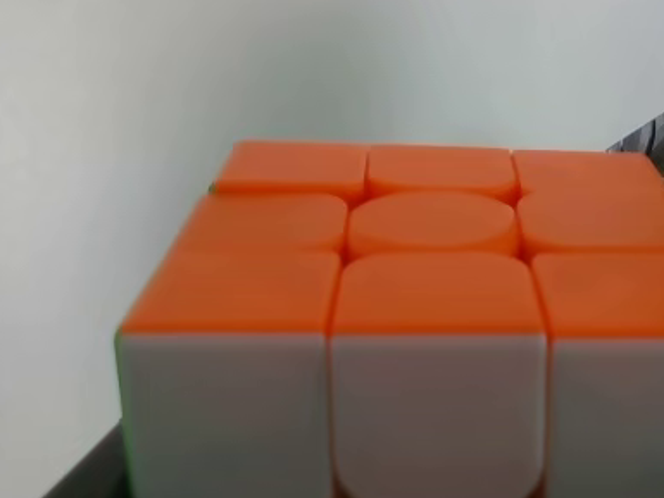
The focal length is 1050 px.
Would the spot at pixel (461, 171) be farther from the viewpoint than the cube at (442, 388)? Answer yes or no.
yes

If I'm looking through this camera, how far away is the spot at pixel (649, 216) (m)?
roughly 0.105 metres

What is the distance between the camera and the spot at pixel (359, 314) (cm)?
roughly 8.6 centimetres

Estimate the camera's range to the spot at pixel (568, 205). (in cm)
roughly 10.8 centimetres

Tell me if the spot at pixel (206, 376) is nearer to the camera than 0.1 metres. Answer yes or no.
yes

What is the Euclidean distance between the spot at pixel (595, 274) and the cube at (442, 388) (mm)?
roughly 19 millimetres

